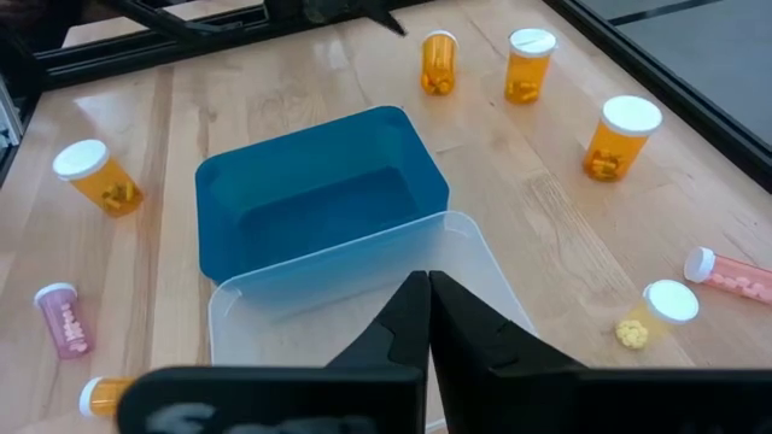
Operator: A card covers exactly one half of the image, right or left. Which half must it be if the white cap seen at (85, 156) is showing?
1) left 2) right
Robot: 2
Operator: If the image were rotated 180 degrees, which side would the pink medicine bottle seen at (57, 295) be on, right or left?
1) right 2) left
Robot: 1
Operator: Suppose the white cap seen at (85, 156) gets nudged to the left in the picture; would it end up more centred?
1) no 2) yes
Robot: 1
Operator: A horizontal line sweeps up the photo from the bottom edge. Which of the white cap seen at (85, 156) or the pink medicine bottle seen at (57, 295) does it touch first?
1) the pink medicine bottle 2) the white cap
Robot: 1
